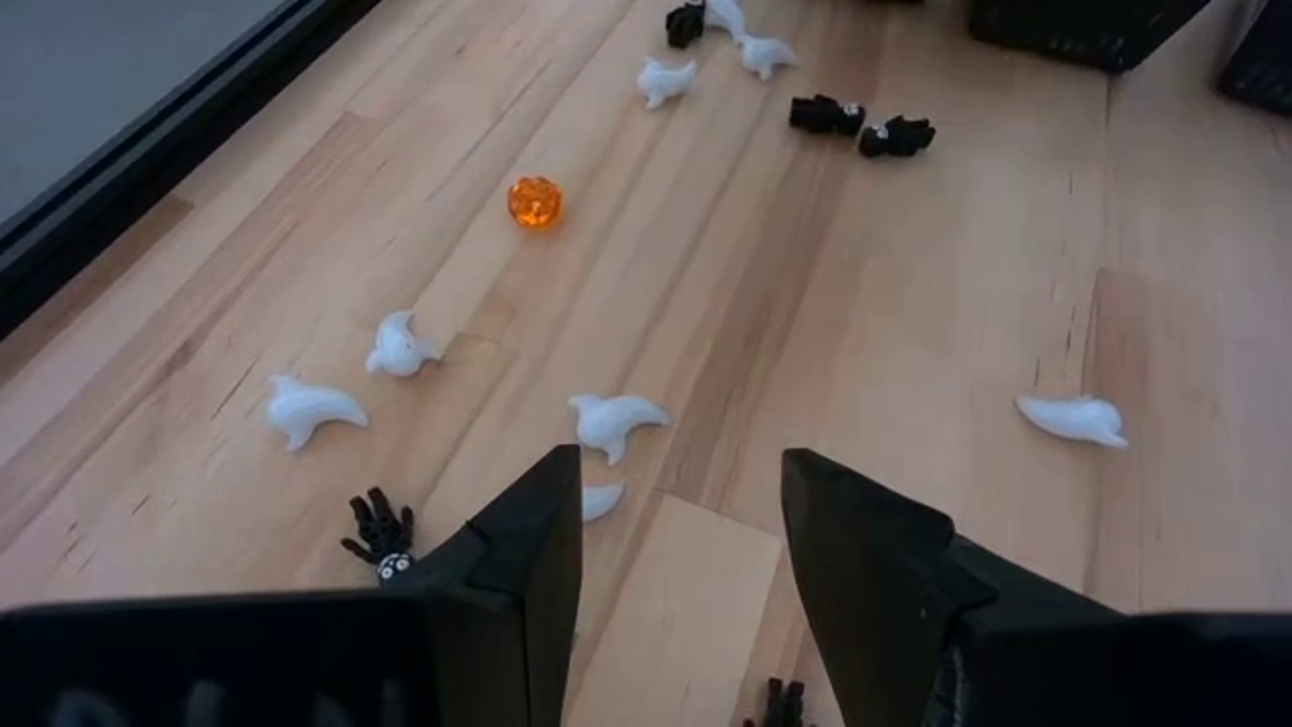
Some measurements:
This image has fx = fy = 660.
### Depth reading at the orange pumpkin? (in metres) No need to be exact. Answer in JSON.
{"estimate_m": 0.27}

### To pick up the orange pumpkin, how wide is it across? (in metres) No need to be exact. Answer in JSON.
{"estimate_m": 0.02}

